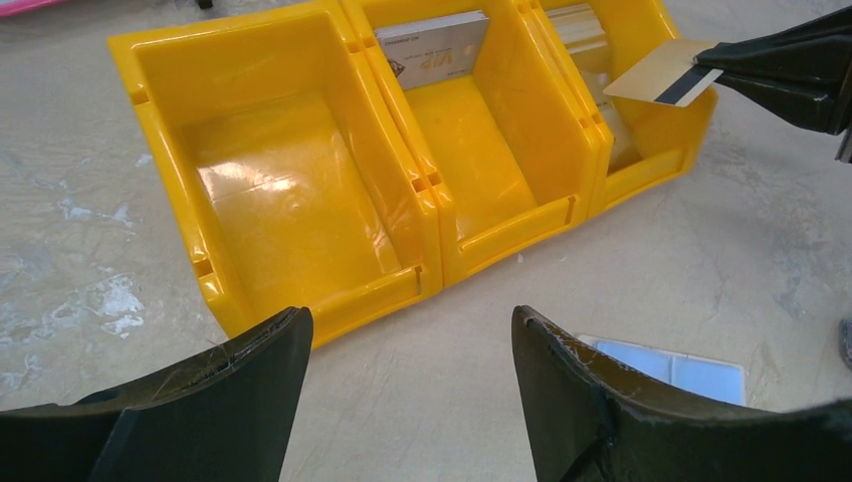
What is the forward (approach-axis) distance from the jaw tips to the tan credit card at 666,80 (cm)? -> 17.6
